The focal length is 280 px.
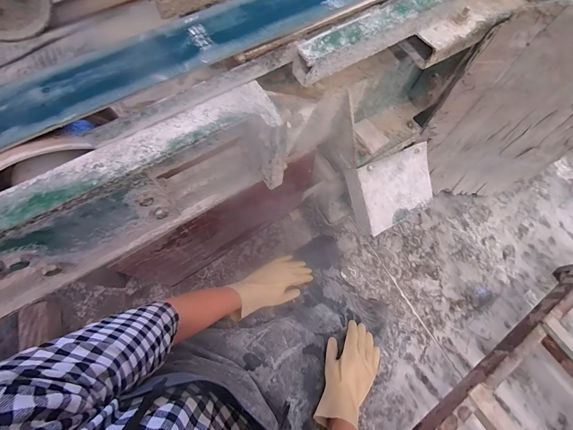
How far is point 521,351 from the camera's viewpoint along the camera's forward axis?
87.6cm

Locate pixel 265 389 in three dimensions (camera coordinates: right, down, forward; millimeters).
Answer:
(-35, 285, 459)

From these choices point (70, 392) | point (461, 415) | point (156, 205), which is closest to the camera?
point (70, 392)

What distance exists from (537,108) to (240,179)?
0.867 m

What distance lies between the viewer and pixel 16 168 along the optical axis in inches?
17.58

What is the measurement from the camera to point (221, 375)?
41.9cm

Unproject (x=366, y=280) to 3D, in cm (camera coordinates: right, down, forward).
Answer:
(31.4, 25.7, 110.9)

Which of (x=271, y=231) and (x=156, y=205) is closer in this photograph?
(x=156, y=205)

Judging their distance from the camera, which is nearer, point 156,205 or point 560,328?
point 156,205

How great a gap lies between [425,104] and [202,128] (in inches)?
27.71

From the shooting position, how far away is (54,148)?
0.424 meters

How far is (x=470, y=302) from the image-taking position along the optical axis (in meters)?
1.097

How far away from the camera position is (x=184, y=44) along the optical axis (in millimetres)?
479

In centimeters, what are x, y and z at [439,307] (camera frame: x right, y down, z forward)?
(58.7, 35.5, 108.3)

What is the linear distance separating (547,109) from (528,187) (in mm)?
602

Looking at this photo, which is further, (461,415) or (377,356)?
(461,415)

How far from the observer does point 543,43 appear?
2.068 ft

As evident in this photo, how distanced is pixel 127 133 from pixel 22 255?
0.258m

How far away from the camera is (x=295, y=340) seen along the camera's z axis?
0.548 meters

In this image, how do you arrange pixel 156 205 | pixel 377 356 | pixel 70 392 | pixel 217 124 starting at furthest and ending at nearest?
pixel 377 356
pixel 156 205
pixel 217 124
pixel 70 392

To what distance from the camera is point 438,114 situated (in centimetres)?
83.7

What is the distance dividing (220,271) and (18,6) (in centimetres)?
101.6

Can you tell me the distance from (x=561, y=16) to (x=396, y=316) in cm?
94.0
